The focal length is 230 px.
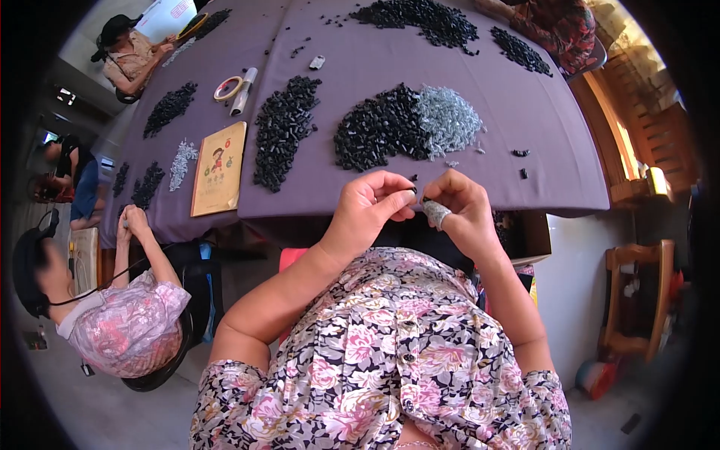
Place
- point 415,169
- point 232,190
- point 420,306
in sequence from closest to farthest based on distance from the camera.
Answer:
point 420,306, point 415,169, point 232,190

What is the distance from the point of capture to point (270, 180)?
1.301ft

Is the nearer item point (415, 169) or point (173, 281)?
point (415, 169)

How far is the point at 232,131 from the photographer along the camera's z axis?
44.3 cm

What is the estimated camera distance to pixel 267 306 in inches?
10.84

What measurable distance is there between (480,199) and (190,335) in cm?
69.7

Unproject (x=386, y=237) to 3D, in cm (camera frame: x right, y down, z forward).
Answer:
(6.8, -0.2, 53.2)

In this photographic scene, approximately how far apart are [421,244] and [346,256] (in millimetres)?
298

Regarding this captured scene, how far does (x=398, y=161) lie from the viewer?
383mm

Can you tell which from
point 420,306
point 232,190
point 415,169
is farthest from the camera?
point 232,190

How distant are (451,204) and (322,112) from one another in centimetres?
31.1

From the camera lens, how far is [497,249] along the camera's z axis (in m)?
0.248

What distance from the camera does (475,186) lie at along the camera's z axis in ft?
0.785

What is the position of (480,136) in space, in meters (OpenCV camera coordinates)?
(0.243, -0.201, 0.375)

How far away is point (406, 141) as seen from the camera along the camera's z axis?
0.370 metres

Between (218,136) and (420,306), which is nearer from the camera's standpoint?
(420,306)

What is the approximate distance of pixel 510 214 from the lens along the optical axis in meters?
0.864

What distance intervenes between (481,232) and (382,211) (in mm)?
118

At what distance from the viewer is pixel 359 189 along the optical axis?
0.851ft

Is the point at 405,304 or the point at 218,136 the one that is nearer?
the point at 405,304

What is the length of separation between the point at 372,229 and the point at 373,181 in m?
0.058

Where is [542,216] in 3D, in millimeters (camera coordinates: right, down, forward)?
(745, -87, 703)

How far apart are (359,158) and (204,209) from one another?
0.357 metres
